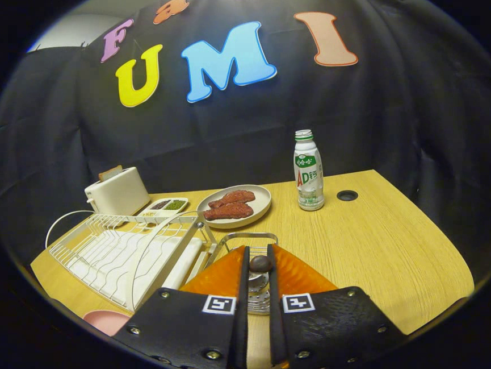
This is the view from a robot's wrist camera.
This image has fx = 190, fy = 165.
If something struck the cream toaster on its right as seen in the photo, would the cream toaster move toward the middle or the edge of the frame?
The edge.
Which would be the incorrect pick if the instruction was 'take the one on the right in this view', the cream toaster or the green-and-white drink bottle at (309, 171)?
The cream toaster.
To keep a napkin apart from the small divided white tray at (165, 206), which side of the photo, left or right, should it be placed on?
Right.
